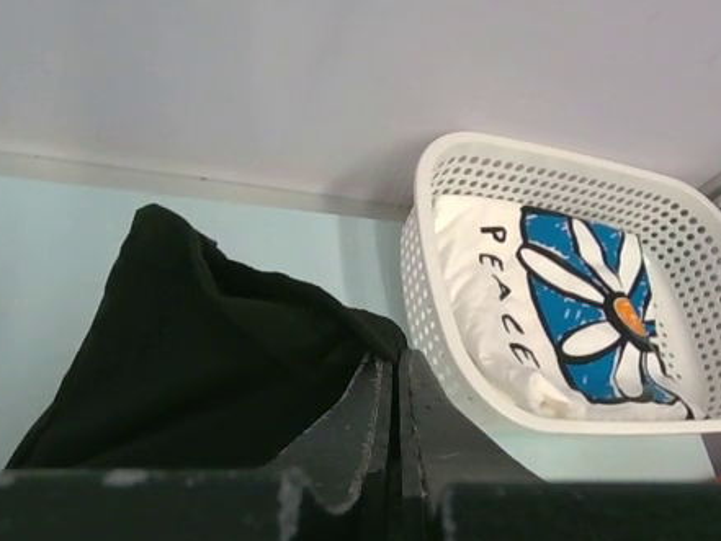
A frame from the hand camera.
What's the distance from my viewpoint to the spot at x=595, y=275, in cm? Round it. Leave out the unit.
56
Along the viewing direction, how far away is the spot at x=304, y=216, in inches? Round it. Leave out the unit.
20
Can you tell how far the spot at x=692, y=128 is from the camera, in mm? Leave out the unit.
529
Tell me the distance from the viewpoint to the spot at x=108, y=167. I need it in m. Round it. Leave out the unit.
0.46
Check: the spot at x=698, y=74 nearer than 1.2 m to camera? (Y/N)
Y.
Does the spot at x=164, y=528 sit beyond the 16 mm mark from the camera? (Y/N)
Y.
